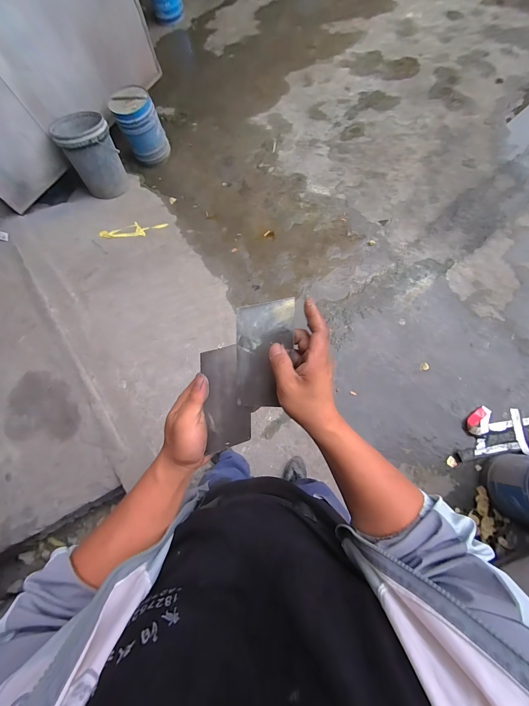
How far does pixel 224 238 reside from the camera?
1777mm

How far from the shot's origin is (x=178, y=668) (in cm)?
17.2

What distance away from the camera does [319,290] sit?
1594 millimetres

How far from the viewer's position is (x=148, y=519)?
30.6cm

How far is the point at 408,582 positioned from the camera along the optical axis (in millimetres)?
221

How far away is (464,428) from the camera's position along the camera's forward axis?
1357mm

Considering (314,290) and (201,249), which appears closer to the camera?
(314,290)

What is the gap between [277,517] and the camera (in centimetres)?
31.0

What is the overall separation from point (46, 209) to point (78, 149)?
1.622 ft

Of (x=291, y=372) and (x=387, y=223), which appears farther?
(x=387, y=223)

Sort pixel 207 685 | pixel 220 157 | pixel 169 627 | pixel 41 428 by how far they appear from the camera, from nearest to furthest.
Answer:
pixel 207 685
pixel 169 627
pixel 41 428
pixel 220 157

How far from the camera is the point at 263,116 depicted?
2.132 m

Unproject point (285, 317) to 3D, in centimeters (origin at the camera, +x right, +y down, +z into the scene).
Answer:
(2.6, -4.4, 34.0)

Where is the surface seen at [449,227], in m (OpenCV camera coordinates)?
(1.148, -0.778, 1.703)

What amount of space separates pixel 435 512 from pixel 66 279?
6.410 ft

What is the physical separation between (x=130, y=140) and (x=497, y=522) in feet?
9.808

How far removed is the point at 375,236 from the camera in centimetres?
170.7

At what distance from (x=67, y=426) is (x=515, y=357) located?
7.643ft

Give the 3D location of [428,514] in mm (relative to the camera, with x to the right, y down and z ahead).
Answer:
(171, 169, 286)

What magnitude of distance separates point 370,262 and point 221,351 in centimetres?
158.4

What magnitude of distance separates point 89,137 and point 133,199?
38.5 cm

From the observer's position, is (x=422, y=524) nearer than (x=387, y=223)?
Yes

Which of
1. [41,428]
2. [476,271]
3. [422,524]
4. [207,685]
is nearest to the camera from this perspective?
[207,685]
